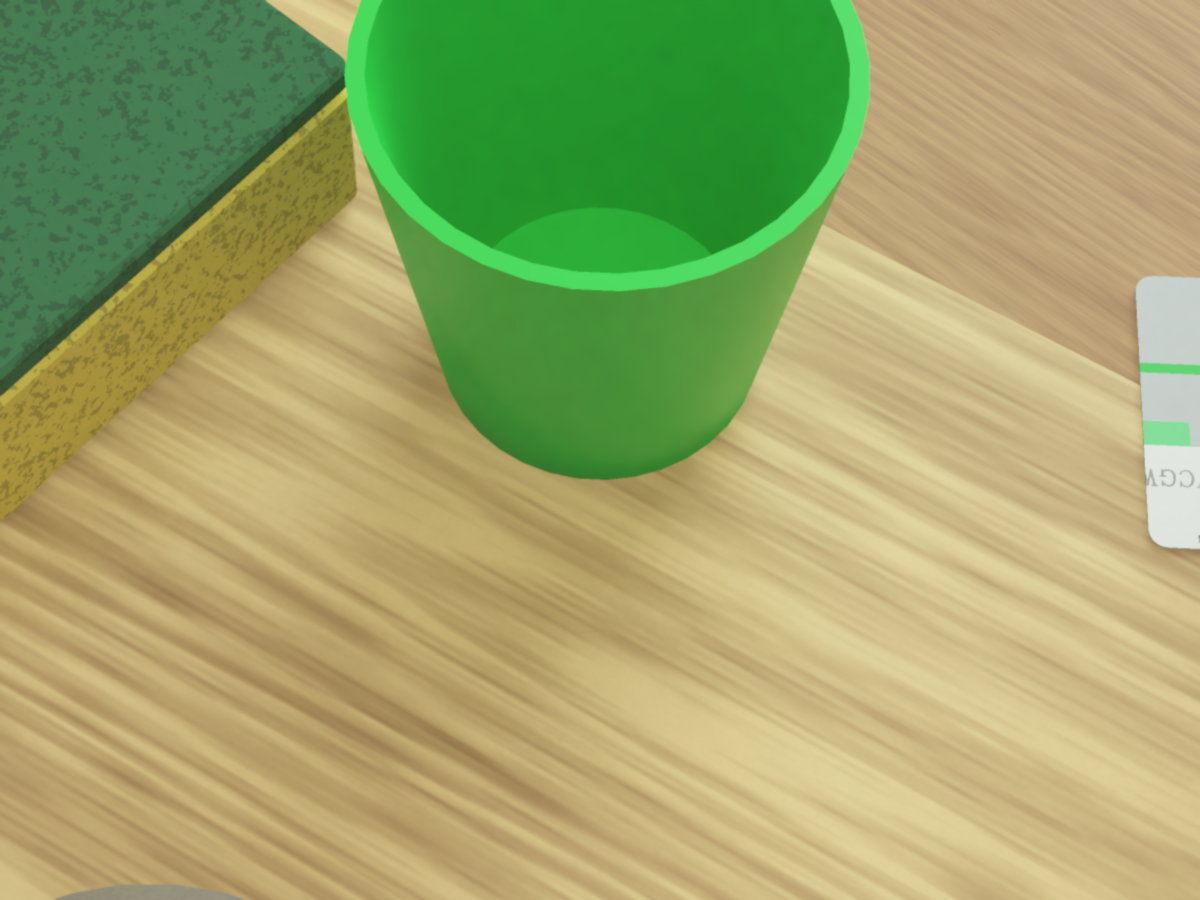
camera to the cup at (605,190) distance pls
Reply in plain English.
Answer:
In camera coordinates, the cup at (605,190) has a depth of 0.540 m.
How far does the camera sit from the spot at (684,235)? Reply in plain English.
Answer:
Along the camera's viewing axis, the spot at (684,235) is 0.541 m out.
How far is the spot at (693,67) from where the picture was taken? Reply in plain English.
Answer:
The spot at (693,67) has a depth from the camera of 0.511 m.
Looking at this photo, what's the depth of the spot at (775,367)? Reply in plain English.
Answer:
From where the picture was taken, the spot at (775,367) is about 0.533 m away.
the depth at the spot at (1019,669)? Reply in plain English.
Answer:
The spot at (1019,669) is at a depth of 0.506 m.
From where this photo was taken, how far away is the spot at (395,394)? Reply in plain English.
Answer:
The spot at (395,394) lies at roughly 0.529 m from the camera.
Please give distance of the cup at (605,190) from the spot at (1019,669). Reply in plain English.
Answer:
The distance of the cup at (605,190) from the spot at (1019,669) is about 0.112 m.
